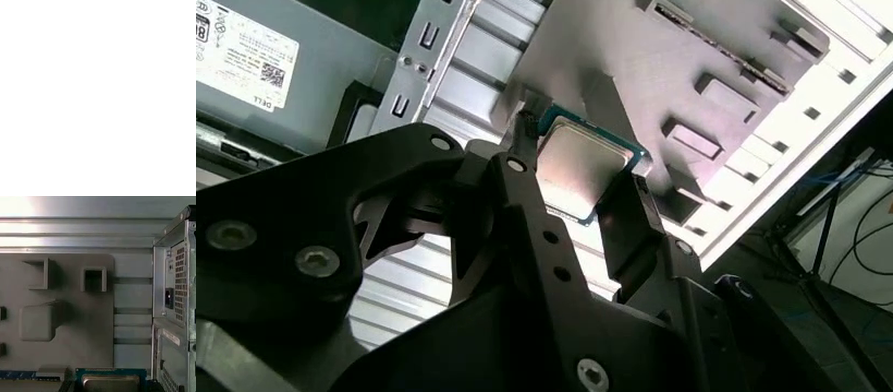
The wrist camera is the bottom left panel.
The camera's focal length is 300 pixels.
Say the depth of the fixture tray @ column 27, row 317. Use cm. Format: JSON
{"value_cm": 24.8}
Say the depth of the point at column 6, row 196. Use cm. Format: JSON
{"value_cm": 39.3}
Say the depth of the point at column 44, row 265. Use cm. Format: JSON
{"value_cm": 34.8}
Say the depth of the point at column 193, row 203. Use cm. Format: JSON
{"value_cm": 38.7}
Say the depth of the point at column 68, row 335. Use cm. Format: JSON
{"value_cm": 38.8}
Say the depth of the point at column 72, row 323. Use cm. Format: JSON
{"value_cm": 38.8}
